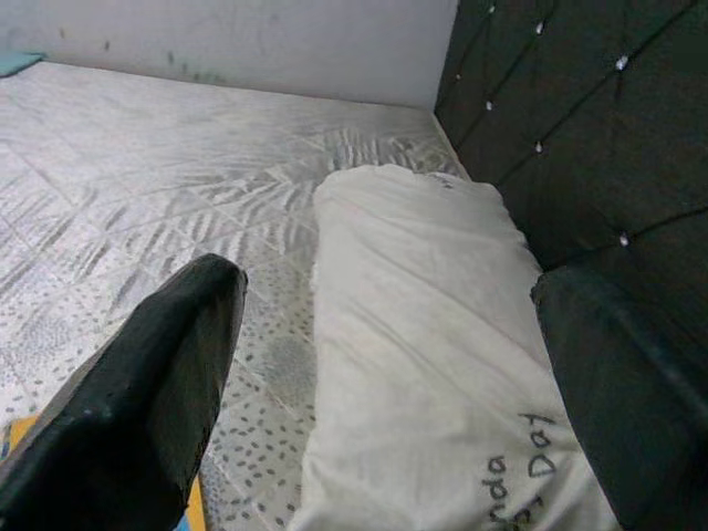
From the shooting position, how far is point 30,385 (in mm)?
509

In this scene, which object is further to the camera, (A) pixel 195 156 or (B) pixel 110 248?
(A) pixel 195 156

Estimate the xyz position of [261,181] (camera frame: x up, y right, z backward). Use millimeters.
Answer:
(168, -202, -962)

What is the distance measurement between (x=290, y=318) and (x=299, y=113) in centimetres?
83.7

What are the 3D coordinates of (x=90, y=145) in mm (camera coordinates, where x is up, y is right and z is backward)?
(252, -581, -982)

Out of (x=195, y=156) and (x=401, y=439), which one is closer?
(x=401, y=439)

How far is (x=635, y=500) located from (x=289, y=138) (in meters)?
1.167

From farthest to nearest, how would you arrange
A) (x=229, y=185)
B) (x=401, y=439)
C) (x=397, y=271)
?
1. (x=229, y=185)
2. (x=397, y=271)
3. (x=401, y=439)

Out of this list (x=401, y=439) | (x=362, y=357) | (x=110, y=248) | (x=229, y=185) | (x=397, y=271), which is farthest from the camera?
(x=229, y=185)

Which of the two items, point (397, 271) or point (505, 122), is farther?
point (505, 122)

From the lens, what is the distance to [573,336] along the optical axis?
0.088 meters

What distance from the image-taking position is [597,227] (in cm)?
65.9

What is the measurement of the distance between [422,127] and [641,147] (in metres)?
0.817

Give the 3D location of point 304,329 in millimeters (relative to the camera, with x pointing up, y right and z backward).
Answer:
(-97, -73, -644)

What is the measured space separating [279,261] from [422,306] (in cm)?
34.7

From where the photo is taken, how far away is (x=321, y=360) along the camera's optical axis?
488 mm

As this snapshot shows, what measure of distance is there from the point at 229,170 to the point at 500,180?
0.584 m

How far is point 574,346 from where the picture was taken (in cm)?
8.8

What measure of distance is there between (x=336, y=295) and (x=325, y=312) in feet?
0.078

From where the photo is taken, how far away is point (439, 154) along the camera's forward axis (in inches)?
47.70

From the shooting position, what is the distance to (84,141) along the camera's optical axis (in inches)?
39.29

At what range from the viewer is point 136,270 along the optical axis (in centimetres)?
68.5

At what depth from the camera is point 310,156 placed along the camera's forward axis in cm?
109.6
